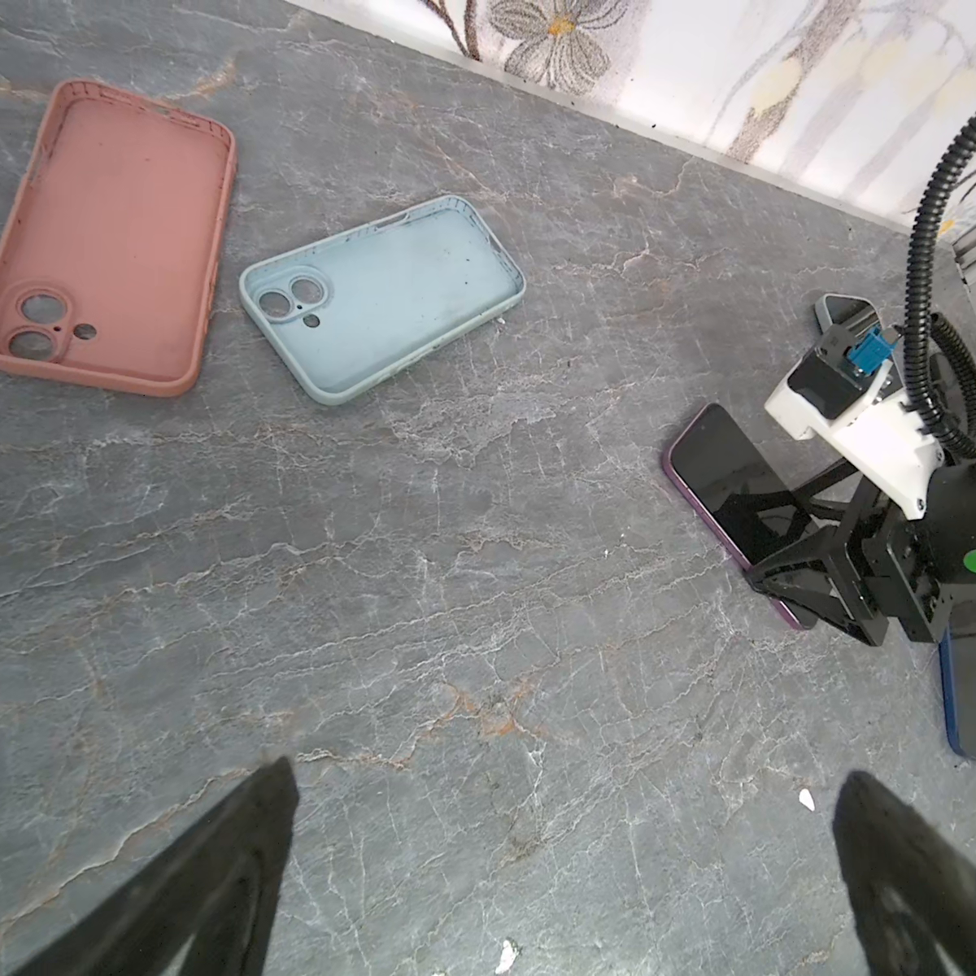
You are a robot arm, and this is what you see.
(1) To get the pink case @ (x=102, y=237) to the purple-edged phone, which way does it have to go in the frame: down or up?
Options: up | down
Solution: down
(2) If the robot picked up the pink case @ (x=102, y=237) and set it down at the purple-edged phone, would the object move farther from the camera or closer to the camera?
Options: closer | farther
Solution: farther
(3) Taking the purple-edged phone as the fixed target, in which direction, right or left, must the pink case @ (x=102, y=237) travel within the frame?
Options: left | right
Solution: right
